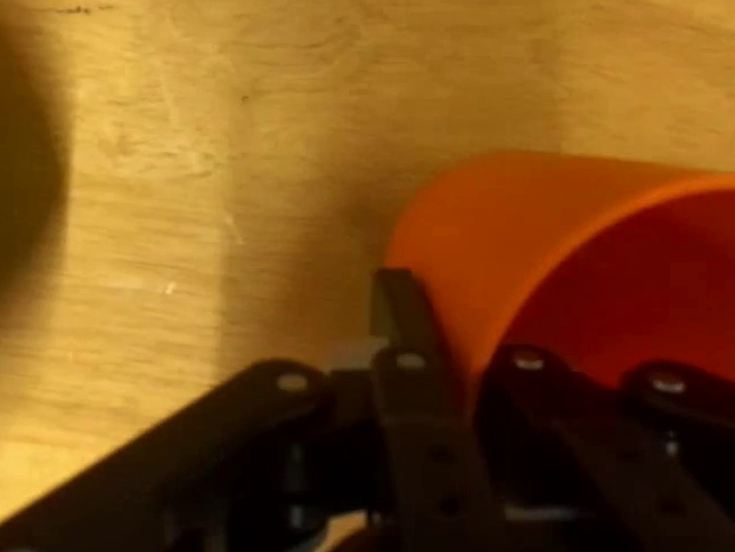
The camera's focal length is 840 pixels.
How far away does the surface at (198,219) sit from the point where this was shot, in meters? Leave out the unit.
0.228

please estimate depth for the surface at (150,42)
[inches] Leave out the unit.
8.7

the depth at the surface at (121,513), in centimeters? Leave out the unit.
9.2

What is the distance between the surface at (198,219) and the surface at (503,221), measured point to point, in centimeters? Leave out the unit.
10.1

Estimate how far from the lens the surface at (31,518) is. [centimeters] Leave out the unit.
9.0

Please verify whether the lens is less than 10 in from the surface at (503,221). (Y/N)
Y

